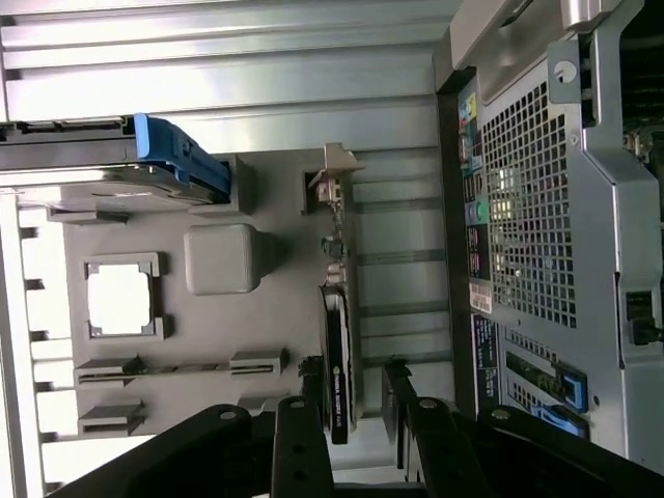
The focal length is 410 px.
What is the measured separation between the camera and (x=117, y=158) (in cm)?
15.5

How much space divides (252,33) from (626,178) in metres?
0.27

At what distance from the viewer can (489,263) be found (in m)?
0.26

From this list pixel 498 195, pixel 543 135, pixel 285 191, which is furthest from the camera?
pixel 285 191

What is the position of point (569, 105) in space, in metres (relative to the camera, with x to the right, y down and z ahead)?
(0.098, -0.061, 0.167)

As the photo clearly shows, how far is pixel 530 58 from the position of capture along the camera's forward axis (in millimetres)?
209

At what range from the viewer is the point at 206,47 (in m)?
0.31

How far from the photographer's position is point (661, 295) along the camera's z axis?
14.9cm

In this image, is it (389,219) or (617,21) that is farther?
(389,219)

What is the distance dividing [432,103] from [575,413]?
0.23m

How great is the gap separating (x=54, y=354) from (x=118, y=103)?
20.3 cm

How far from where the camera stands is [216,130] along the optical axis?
0.31 metres

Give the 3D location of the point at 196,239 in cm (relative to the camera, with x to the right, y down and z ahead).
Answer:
(-5.5, -0.6, 16.7)

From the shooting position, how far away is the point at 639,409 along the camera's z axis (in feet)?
0.49

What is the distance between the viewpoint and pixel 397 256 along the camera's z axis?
0.32 metres

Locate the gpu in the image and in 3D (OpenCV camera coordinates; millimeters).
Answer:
(337, 342), at (4, 51, 234)

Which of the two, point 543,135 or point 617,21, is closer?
point 617,21

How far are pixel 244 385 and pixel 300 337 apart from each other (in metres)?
0.06
